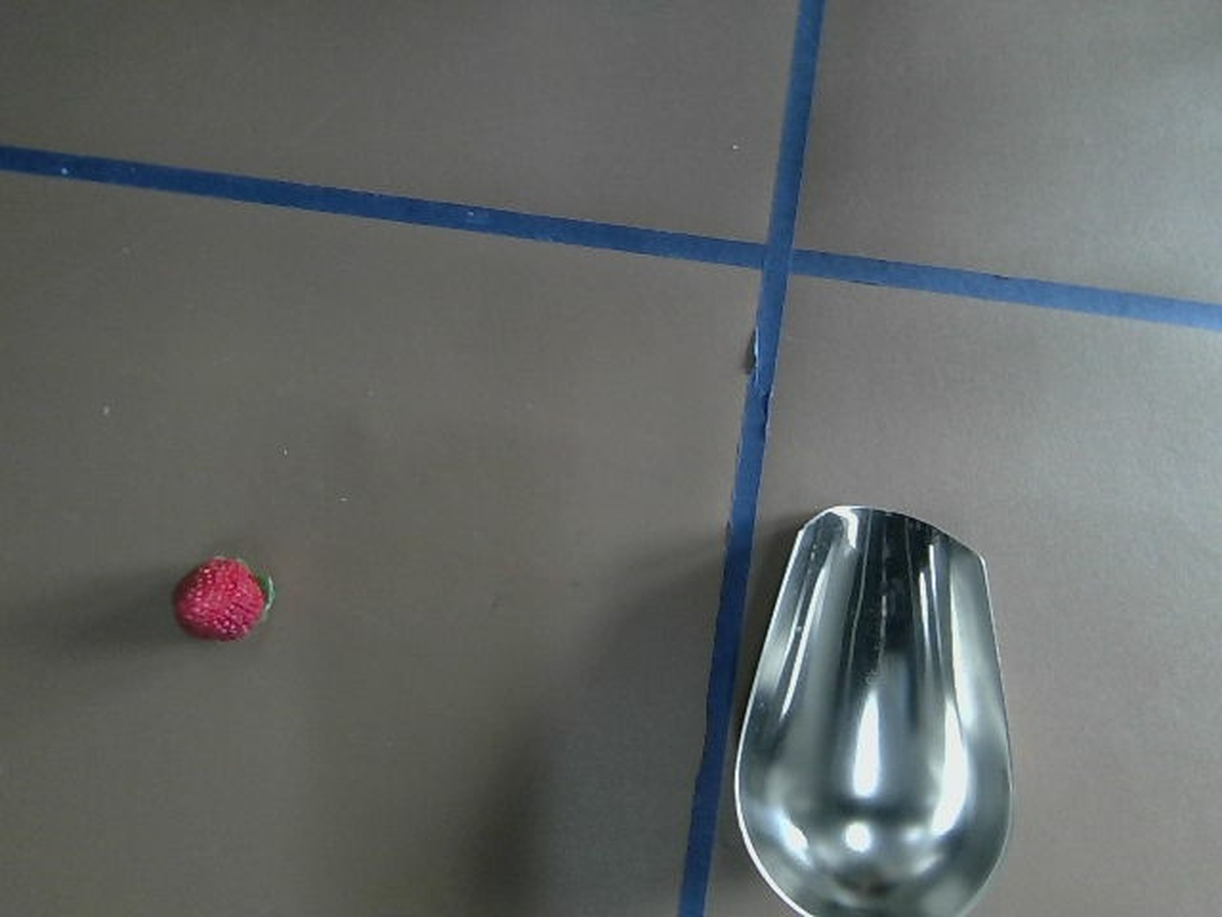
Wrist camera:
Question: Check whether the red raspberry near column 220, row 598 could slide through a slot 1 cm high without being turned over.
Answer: nope

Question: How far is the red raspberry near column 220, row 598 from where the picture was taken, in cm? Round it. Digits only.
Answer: 32

